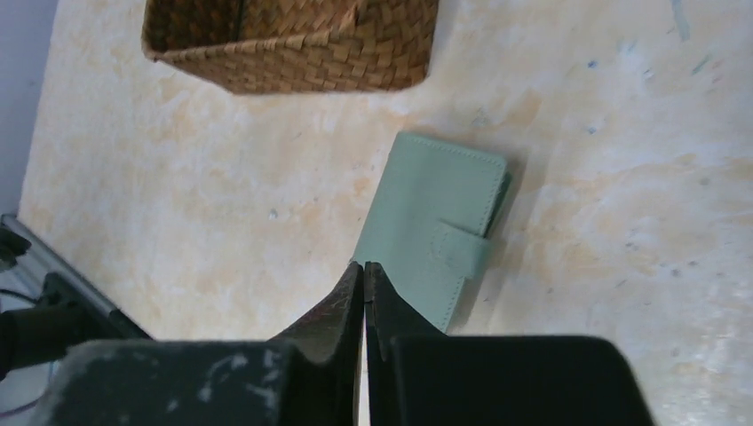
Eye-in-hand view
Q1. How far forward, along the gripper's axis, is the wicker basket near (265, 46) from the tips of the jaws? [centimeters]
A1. About 12.2 centimeters.

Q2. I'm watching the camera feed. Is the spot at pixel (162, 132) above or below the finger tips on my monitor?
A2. Above.

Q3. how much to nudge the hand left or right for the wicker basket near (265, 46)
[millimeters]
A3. Left by 56 millimeters.

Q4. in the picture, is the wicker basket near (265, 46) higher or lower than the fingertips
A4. Higher.

